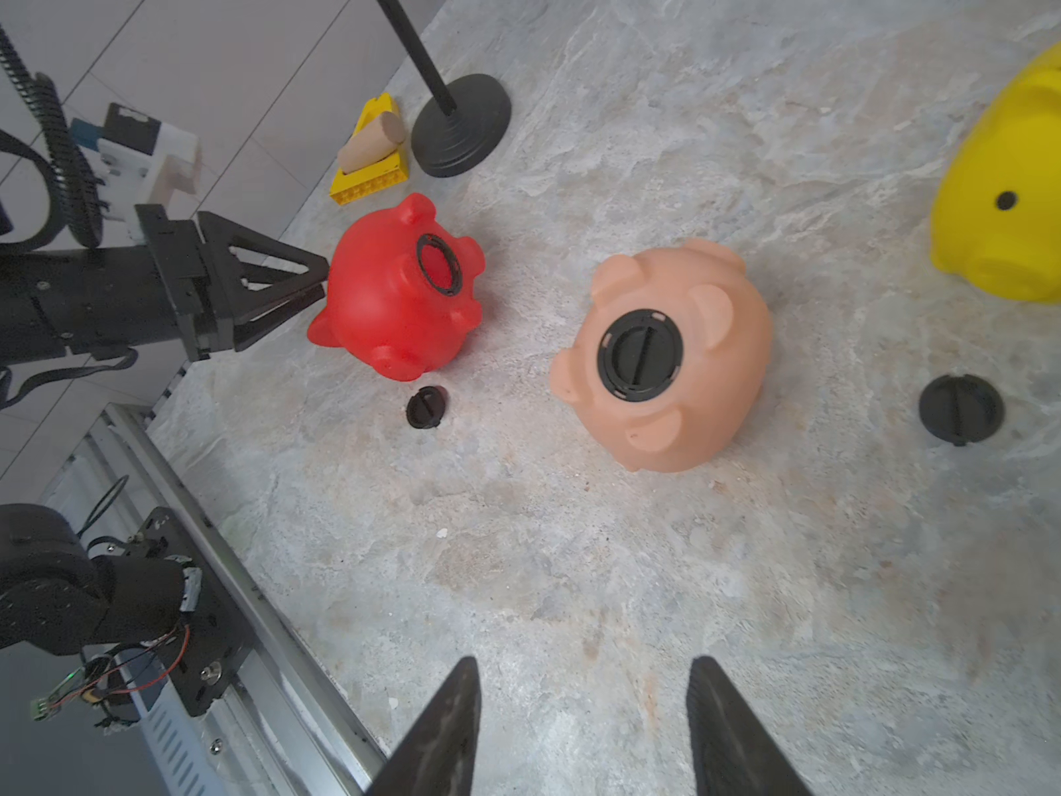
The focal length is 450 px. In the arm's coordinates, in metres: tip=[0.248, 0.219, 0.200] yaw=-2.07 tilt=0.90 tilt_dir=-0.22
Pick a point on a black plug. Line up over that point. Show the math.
Black plug: pixel (428, 408)
Where the gripper would land: (692, 642)
Error right in the image ≈ -0.200 m
Error up in the image ≈ 0.161 m
Image right, in the arm's axes = (cos(yaw), sin(yaw)) = (cos(-2.07), sin(-2.07)) = (-0.479, -0.878)
Image up, in the arm's axes = (-sin(yaw), cos(yaw)) = (0.878, -0.479)
Move = error right × image right + error up × image up = -0.200 × (-0.479, -0.878) + 0.161 × (0.878, -0.479) = (0.237, 0.098) m
Target = tip + move = (0.248, 0.219) + (0.237, 0.098) = (0.485, 0.317) m
Length of the move = √(0.237² + 0.098²) = 0.256 m
Already lined up (within 0.02 m)? 0.256 ≥ 0.02, so no
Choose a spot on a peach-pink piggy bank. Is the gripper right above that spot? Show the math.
Peach-pink piggy bank: pixel (662, 359)
Where the gripper would land: (692, 642)
Error right in the image ≈ 0.007 m (as if seen from straight overhead; perspective puts the point's pixel left of the landing spot)
Error up in the image ≈ 0.120 m
Image right, in the arm's axes = (cos(yaw), sin(yaw)) = (cos(-2.07), sin(-2.07)) = (-0.479, -0.878)
Image up, in the arm's axes = (-sin(yaw), cos(yaw)) = (0.878, -0.479)
Move = error right × image right + error up × image up = 0.007 × (-0.479, -0.878) + 0.120 × (0.878, -0.479) = (0.102, -0.064) m
Target = tip + move = (0.248, 0.219) + (0.102, -0.064) = (0.350, 0.155) m
Length of the move = √(0.102² + (-0.064)²) = 0.120 m
Lined up (within 0.02 m)? 0.120 ≥ 0.02, so no
